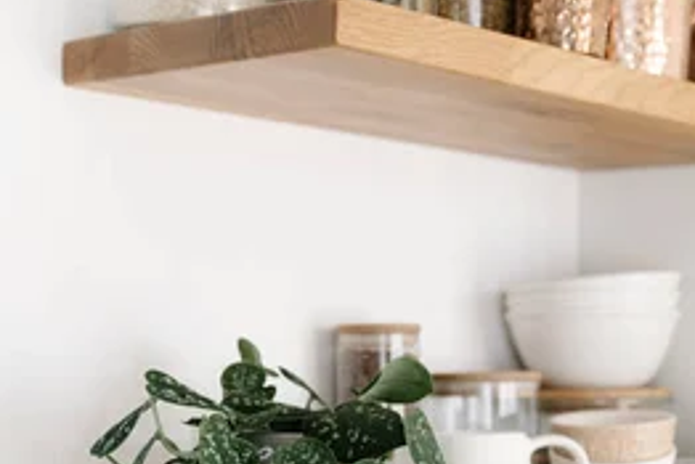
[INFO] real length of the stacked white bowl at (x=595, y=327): 0.14 m
